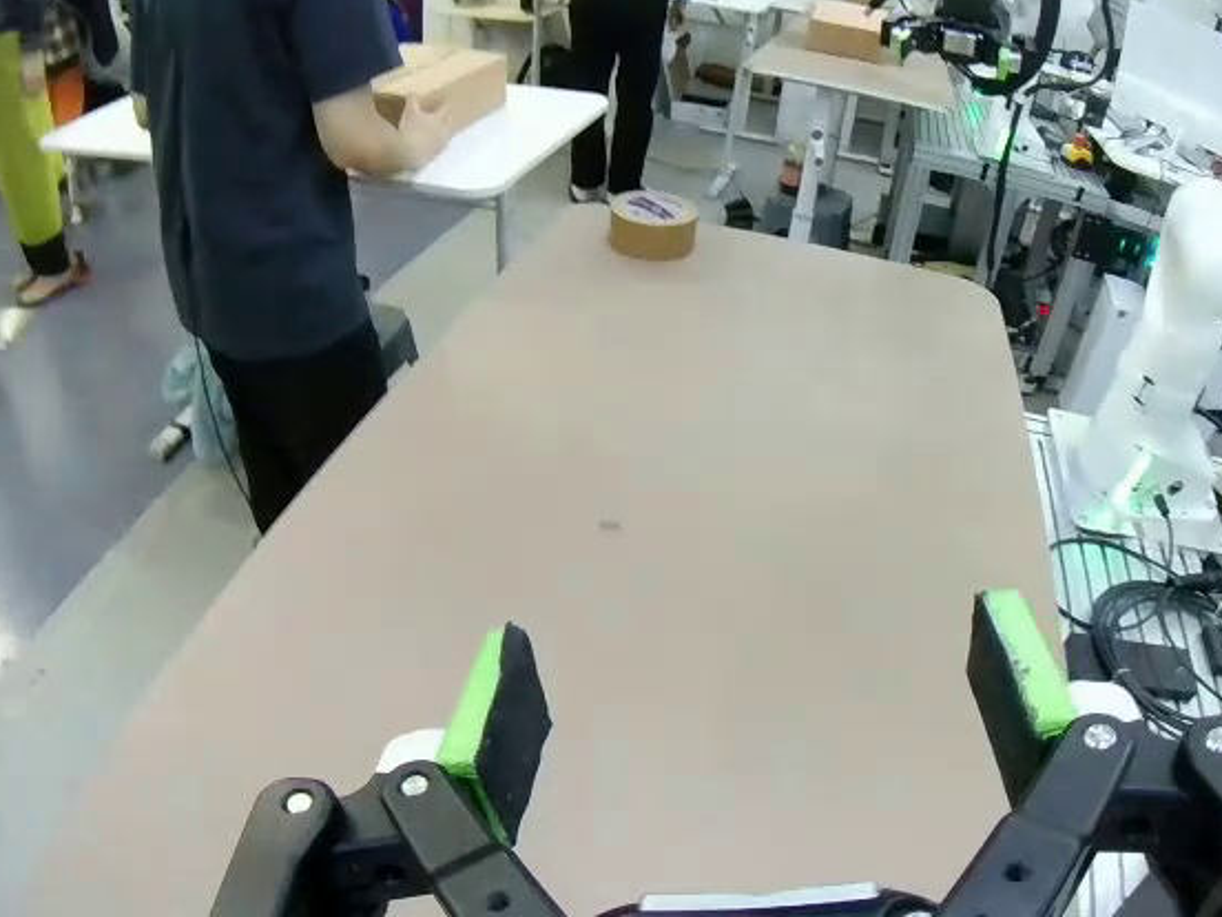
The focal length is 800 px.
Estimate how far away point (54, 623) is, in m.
1.216
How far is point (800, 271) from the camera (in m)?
1.111
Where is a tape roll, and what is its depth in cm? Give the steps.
Pixel: (651, 224)
Endpoints: (612, 225), (696, 225)
Span in the image = 696 - 612 = 84 px
Actual span ≈ 10.8 cm
Distance = focal length × actual span / span in the image = 800 × 10.8 / 84 = 102.9 cm
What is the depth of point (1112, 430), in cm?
80.4
